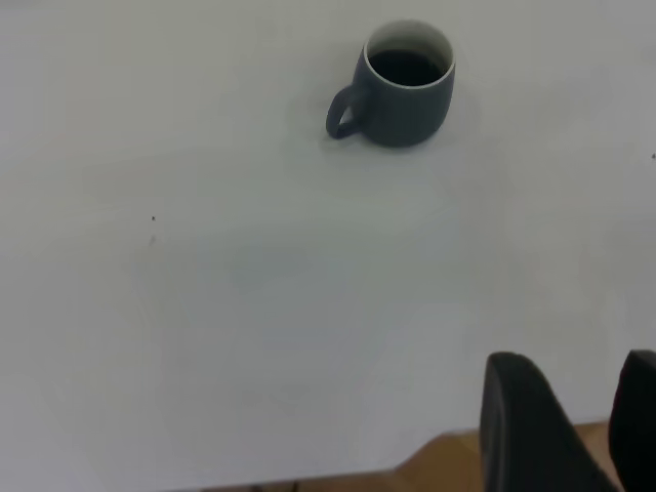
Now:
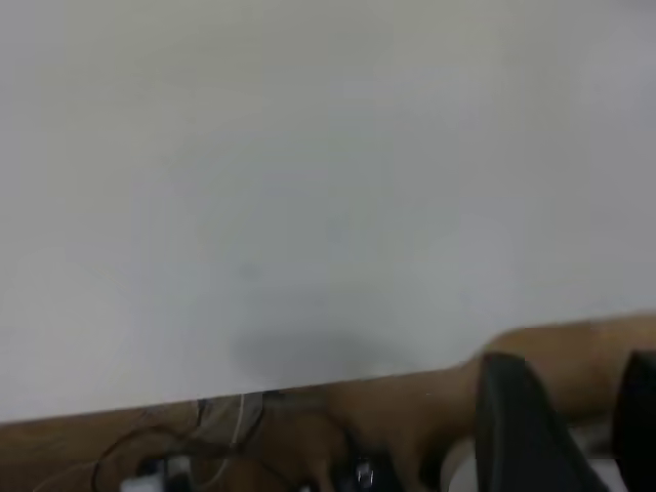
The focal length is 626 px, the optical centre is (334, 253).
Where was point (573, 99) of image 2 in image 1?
[515, 226]
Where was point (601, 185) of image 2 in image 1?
[543, 302]
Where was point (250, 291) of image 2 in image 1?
[194, 378]
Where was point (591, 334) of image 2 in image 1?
hidden
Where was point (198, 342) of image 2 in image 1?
[129, 429]
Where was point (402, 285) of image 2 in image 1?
[351, 382]
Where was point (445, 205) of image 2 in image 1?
[397, 308]
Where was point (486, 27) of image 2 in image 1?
[438, 161]
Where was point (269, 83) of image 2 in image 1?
[240, 187]
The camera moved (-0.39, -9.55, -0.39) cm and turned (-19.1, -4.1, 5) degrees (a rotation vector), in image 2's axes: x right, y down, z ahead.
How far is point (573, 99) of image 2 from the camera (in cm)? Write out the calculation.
In image 1: (515, 226)
Lens distortion: small
Corrected for the turn = (515, 226) rotated by (19.1, 4.1, -5) degrees = (569, -18)
Shift in y = -18 − 99 = -117 px
Pixels from centre = -18 − 253 = -271 px
Depth = (focal length × move down − pixels from centre × move ahead) / shift = (626 × (-9.55) − (-271) × (-0.39)) / (-117) = (-5978.3 − 105.69) / (-117) = -6083.99 / (-117) = 52.0 cm
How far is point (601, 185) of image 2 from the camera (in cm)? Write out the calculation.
In image 1: (543, 302)
Lens distortion: small
Corrected for the turn = (543, 302) rotated by (19.1, 4.1, -5) degrees = (597, 66)
Shift in y = 66 − 185 = -119 px
Pixels from centre = 66 − 253 = -187 px
Depth = (focal length × move down − pixels from centre × move ahead) / shift = (626 × (-9.55) − (-187) × (-0.39)) / (-119) = (-5978.3 − 72.93) / (-119) = -6051.23 / (-119) = 50.9 cm
